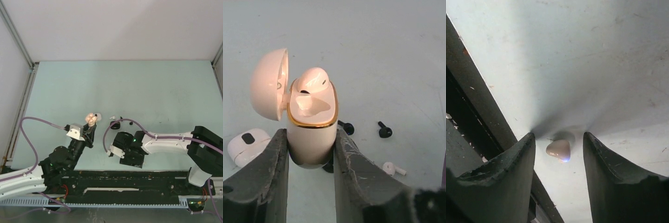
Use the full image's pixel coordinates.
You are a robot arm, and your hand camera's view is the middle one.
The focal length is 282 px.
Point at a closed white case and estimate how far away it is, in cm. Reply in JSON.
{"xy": [248, 145], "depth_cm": 33.9}
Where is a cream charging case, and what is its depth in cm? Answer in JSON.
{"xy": [311, 134], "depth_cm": 11.5}
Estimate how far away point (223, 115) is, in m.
0.399
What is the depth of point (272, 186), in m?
0.079
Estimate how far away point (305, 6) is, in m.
0.658
